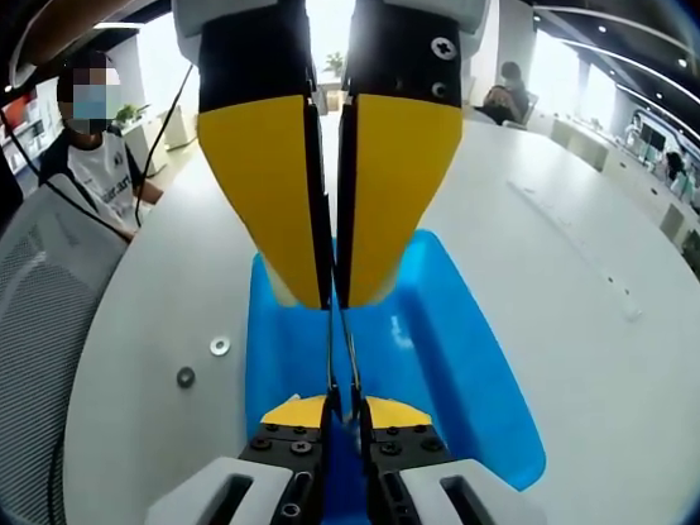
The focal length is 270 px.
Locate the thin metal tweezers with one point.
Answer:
(330, 354)

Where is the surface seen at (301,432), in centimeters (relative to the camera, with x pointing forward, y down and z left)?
(7.2, 5.4, 1.6)

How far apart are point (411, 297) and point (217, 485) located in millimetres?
175

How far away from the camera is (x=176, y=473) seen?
97 millimetres

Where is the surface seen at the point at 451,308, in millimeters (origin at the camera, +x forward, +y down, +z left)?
(152, 27, -62)

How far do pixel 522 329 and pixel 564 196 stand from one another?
36.0 cm

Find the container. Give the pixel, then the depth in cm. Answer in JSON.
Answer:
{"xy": [473, 373], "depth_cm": 12.7}

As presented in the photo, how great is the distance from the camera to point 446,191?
0.333 metres

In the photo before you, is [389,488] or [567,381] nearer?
[389,488]

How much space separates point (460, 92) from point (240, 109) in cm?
4.2

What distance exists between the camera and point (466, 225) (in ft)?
0.904

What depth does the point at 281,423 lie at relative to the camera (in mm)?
76

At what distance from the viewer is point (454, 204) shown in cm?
31.0

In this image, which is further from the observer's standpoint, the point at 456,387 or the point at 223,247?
the point at 223,247

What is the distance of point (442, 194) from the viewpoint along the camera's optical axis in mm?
327

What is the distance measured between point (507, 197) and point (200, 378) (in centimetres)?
41.7

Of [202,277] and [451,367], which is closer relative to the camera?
[451,367]

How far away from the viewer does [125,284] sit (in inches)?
8.46

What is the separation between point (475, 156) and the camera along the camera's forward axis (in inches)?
17.89
